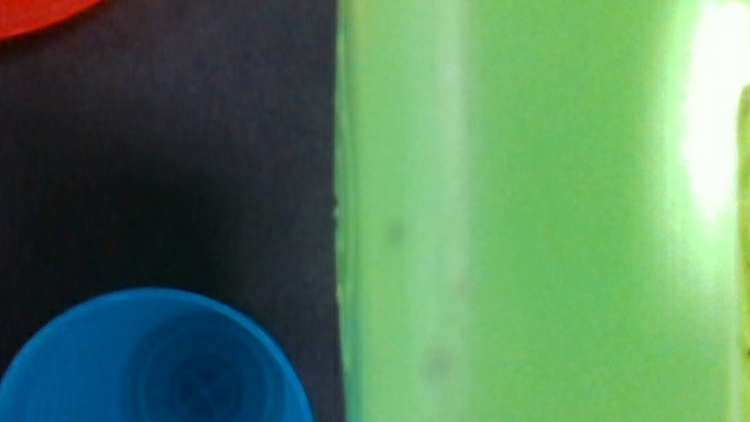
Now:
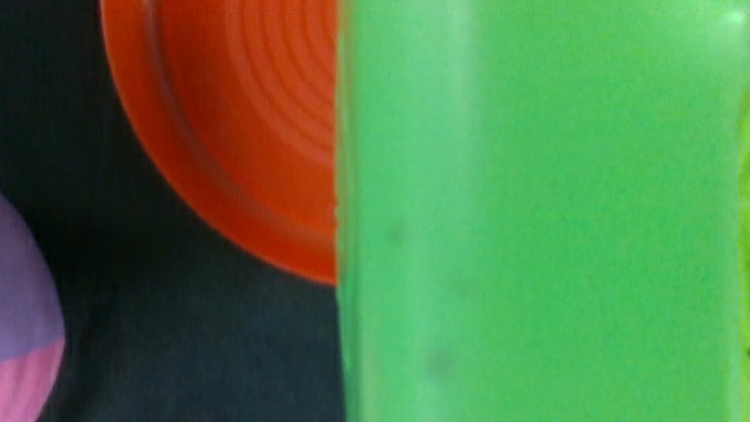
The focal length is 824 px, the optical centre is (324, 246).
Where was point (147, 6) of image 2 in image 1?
out of view
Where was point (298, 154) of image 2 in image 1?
out of view
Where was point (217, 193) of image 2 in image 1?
out of view
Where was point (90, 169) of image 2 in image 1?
out of view
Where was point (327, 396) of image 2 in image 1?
[80, 164]
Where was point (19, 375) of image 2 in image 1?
out of view
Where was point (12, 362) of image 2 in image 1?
out of view
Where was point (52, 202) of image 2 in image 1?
out of view
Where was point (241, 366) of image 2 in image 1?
out of view
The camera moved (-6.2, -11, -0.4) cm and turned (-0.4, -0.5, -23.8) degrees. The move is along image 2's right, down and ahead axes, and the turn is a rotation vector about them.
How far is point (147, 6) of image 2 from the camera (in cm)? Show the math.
Match in image 1: out of view, so can't triangulate
Depth by eye ≈ 27.3 cm
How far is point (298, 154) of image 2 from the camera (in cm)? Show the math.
Match in image 1: out of view, so can't triangulate
Depth by eye ≈ 27.9 cm
